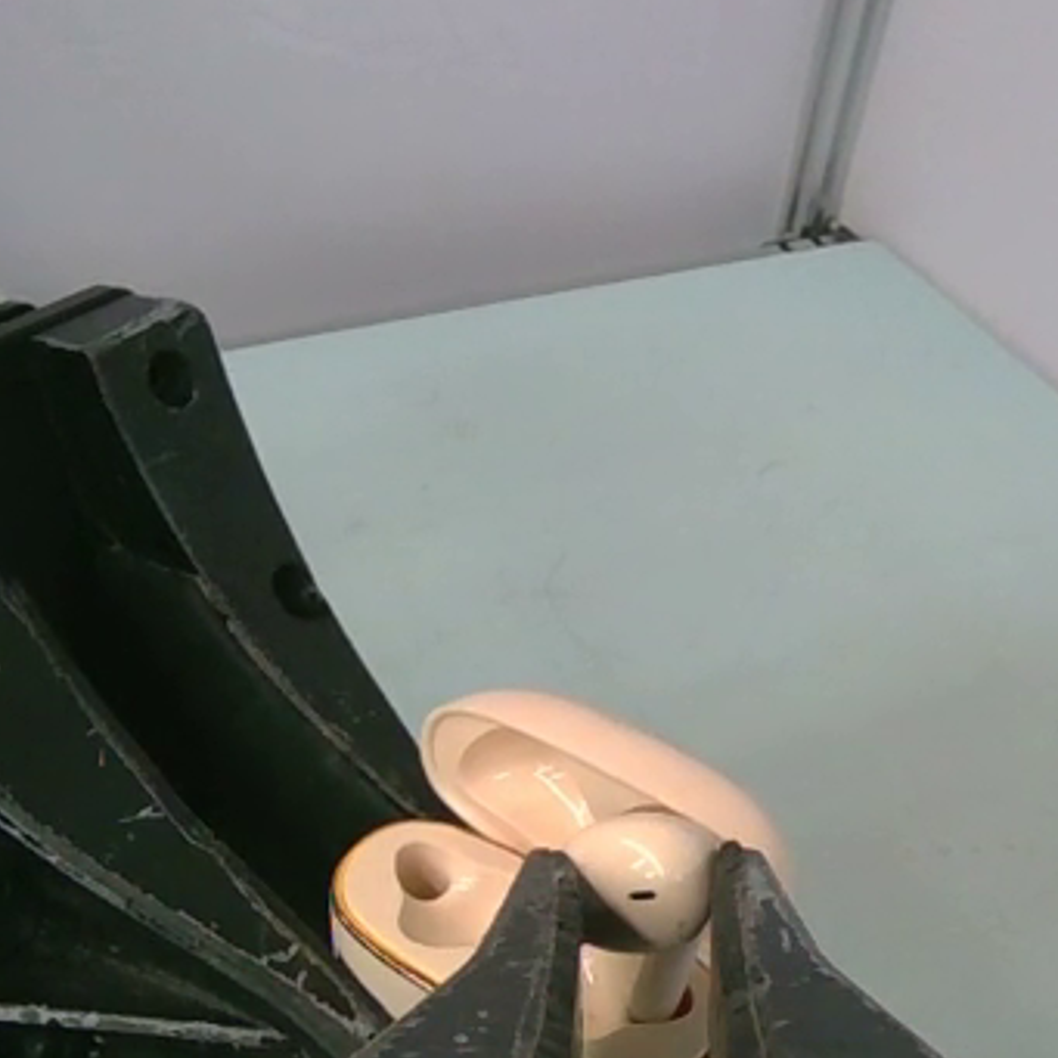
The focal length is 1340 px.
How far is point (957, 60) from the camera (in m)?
0.856
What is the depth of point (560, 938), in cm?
11.4
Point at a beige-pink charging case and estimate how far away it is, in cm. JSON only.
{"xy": [541, 767], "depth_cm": 16.5}
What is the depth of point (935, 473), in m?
0.774
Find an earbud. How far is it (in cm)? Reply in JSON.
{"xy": [640, 851], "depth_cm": 14.6}
